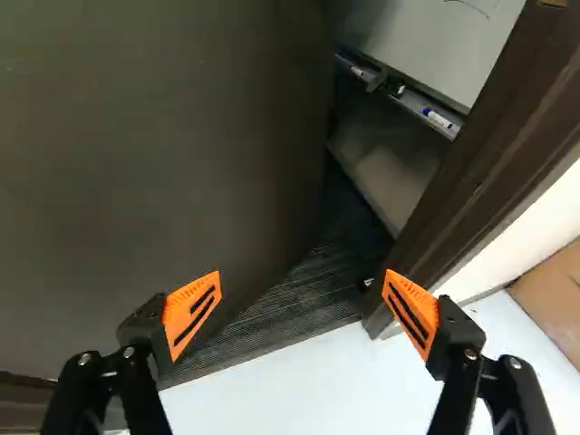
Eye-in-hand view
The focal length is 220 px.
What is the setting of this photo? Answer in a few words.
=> A doorway inside a building
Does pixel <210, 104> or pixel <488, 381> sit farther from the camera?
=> Pixel <210, 104>.
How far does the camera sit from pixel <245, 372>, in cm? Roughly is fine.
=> 83 cm.
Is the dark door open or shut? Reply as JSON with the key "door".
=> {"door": "open"}
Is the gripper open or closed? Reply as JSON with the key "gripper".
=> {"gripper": "open"}
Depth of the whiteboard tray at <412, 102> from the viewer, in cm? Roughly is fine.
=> 76 cm.
